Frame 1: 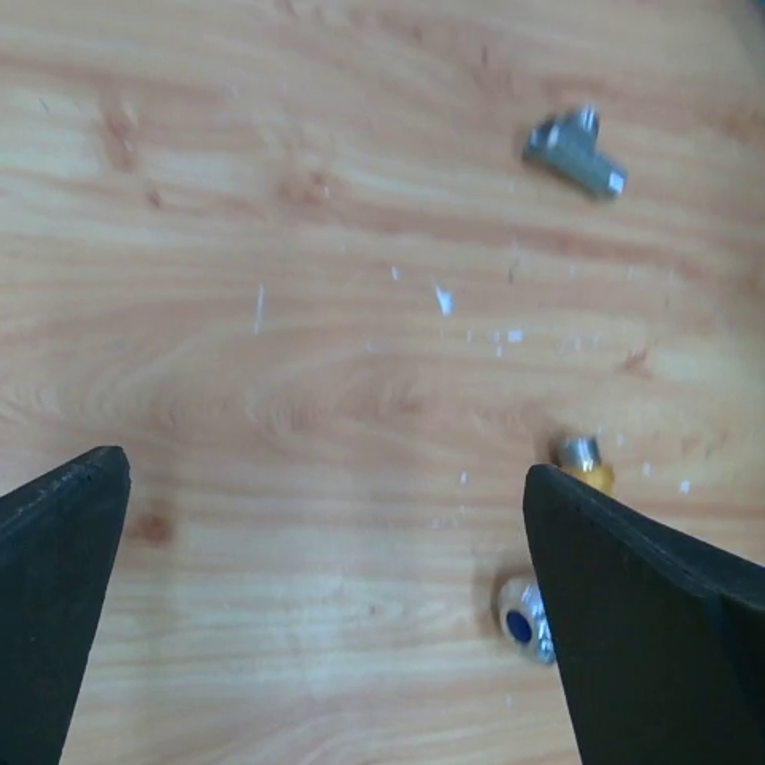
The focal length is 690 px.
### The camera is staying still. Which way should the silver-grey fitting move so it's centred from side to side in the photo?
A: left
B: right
A

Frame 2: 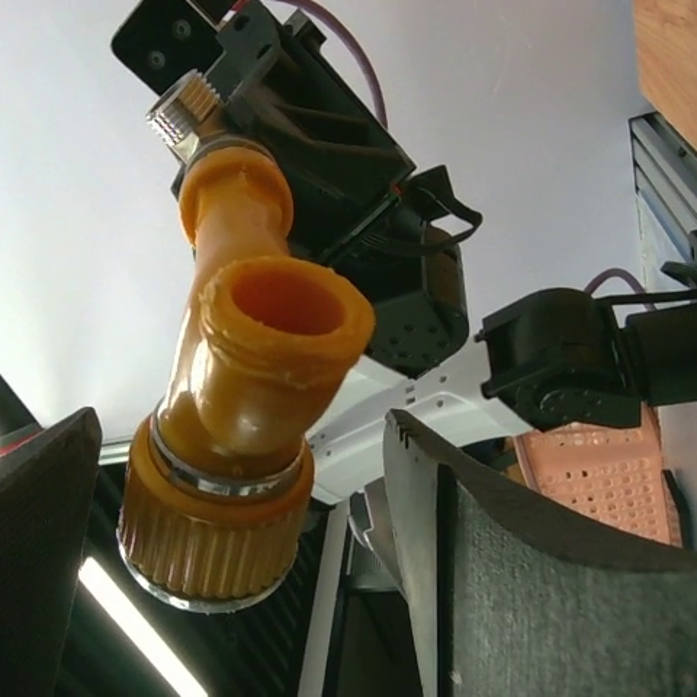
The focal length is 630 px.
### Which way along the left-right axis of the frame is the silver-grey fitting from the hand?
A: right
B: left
B

